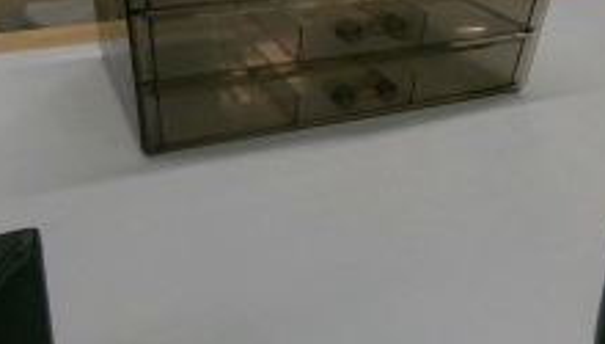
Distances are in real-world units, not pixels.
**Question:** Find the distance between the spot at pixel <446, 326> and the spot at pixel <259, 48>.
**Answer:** 6.0 inches

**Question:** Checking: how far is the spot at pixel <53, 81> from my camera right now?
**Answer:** 14.1 inches

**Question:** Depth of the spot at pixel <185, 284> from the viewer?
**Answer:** 8.7 inches

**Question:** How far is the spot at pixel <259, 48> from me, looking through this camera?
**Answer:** 11.3 inches

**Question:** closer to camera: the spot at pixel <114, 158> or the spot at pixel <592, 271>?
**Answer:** the spot at pixel <592, 271>

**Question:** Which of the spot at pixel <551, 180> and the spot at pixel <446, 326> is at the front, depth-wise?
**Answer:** the spot at pixel <446, 326>

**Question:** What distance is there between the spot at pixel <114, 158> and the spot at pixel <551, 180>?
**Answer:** 8.4 inches

